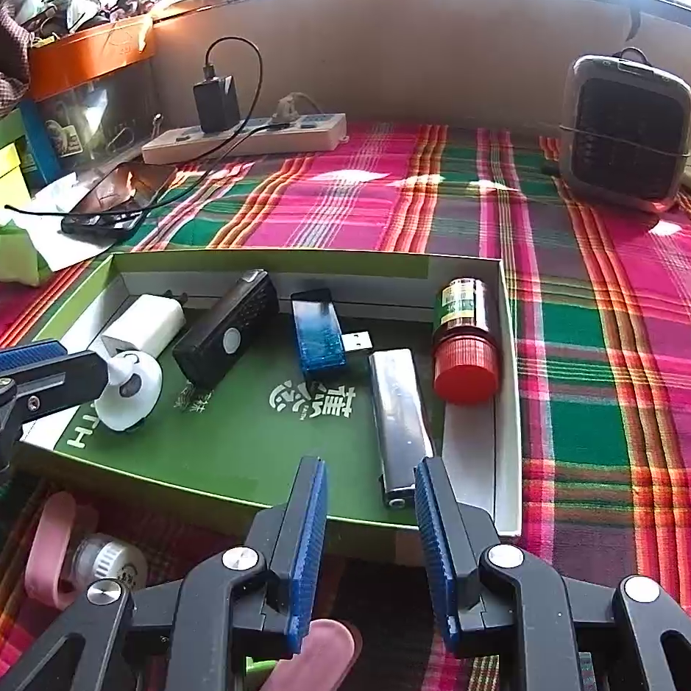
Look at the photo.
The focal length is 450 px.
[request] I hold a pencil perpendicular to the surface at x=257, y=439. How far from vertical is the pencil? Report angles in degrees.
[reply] 2
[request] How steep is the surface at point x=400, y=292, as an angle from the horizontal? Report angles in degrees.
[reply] 76
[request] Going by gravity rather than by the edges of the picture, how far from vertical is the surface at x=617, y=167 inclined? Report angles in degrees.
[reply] 5
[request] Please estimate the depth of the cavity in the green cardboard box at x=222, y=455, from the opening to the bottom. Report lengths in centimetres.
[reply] 3
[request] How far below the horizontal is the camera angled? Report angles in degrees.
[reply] 43
